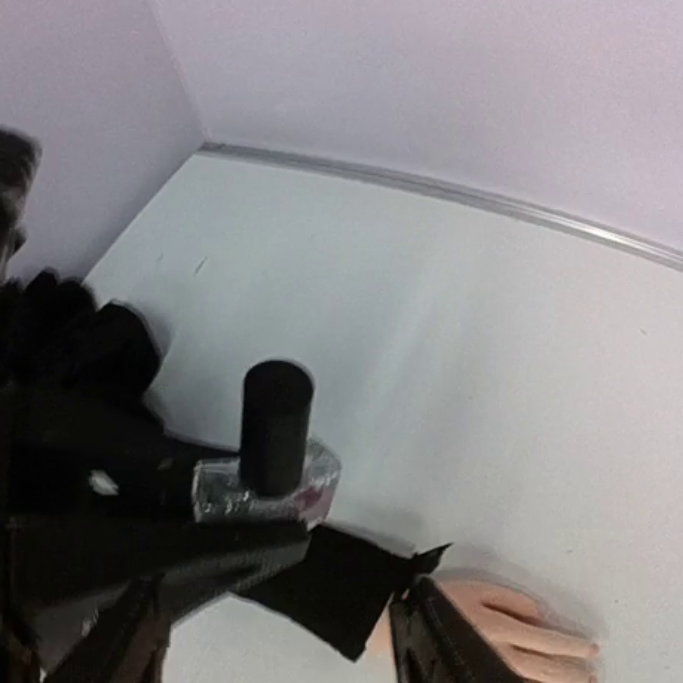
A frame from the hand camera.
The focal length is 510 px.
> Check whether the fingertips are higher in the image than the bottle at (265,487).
No.
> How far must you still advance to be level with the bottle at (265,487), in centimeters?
The approach-axis offset between the TCP and the bottle at (265,487) is 3.2 cm.
